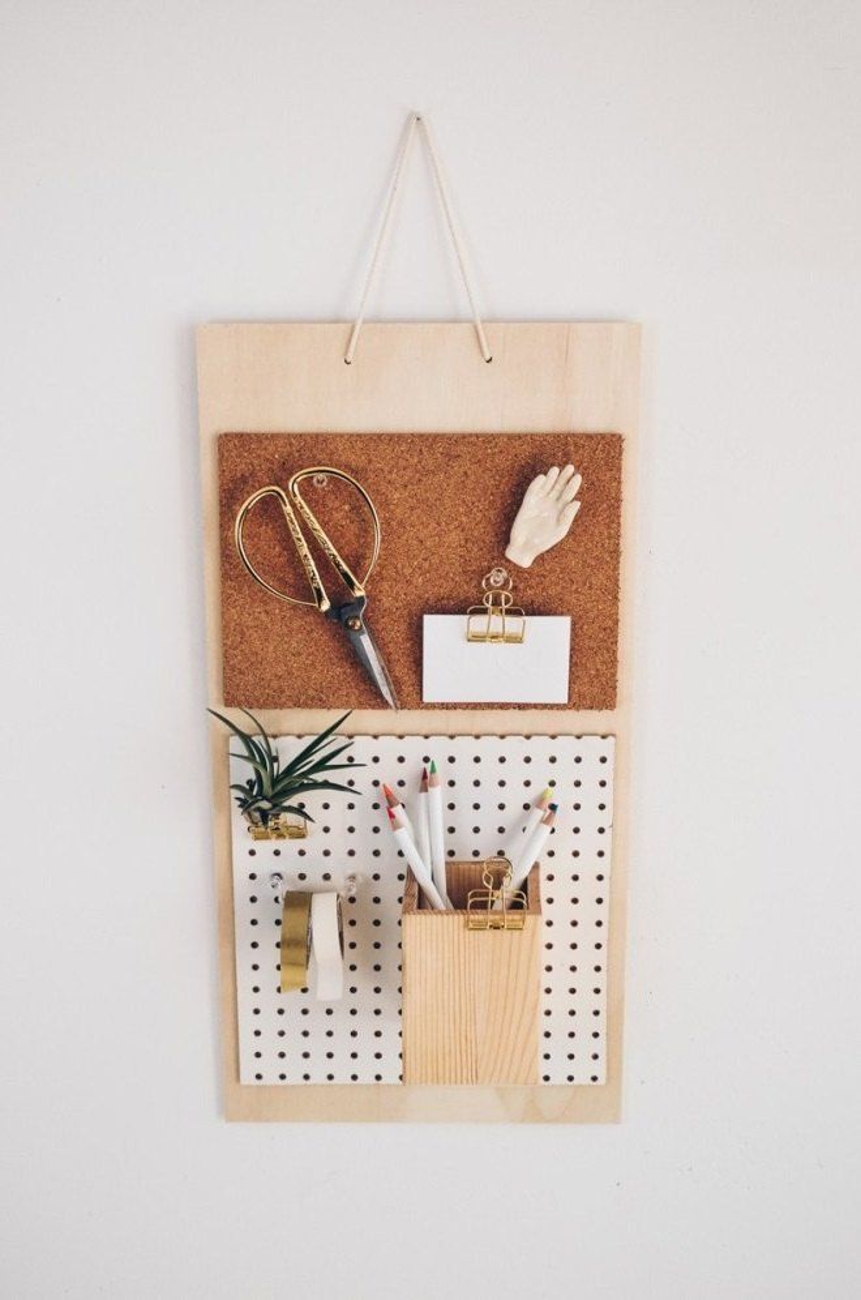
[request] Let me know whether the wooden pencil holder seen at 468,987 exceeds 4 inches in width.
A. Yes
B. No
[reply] B. No
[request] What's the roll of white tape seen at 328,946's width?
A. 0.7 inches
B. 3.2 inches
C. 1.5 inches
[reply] A. 0.7 inches
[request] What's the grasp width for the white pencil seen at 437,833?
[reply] 0.3 inches
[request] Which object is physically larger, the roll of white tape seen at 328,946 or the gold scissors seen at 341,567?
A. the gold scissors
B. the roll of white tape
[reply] A. the gold scissors
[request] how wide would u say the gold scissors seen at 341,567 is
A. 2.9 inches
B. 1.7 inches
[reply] A. 2.9 inches
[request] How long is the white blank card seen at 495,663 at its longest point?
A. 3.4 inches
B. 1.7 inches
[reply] A. 3.4 inches
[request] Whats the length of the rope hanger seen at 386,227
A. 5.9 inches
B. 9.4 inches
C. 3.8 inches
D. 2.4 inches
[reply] A. 5.9 inches
